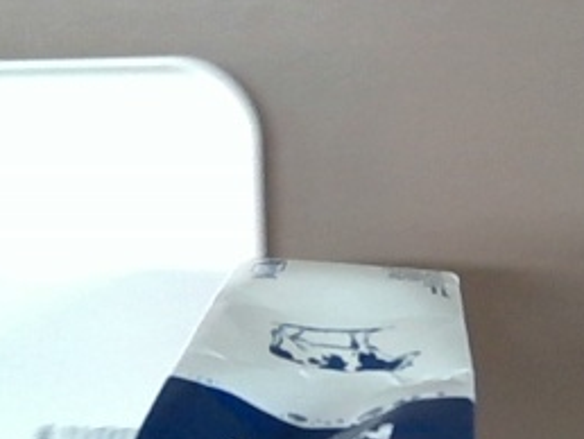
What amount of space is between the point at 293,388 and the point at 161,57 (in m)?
0.22

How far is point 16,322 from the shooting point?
15.76 inches

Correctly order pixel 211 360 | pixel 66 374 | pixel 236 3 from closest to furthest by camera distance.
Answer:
1. pixel 211 360
2. pixel 236 3
3. pixel 66 374

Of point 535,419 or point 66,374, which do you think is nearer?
point 535,419

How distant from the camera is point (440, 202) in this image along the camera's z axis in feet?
1.20

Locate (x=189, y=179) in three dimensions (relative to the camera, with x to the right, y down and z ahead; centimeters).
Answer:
(-4.3, -1.6, 37.5)

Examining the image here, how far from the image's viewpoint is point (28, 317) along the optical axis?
0.40m

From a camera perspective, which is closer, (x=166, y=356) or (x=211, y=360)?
(x=211, y=360)

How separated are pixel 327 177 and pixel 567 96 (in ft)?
0.34

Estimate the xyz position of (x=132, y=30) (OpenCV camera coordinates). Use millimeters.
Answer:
(-65, -77, 377)

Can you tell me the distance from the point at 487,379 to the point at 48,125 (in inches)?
8.53

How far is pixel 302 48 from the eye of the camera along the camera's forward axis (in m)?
0.37

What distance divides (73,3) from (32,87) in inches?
1.51

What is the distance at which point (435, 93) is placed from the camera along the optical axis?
0.36 metres

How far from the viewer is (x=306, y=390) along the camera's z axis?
7.03 inches

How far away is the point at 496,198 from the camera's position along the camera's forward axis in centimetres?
36.1

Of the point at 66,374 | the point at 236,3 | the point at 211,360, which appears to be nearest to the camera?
the point at 211,360

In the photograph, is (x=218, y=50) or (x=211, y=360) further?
(x=218, y=50)

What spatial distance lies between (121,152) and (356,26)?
11.1 cm

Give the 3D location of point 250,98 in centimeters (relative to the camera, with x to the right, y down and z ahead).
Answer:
(-1.7, -4.9, 37.3)

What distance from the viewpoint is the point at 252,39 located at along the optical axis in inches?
14.55

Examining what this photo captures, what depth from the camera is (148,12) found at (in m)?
0.38

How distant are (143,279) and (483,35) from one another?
17.4 cm
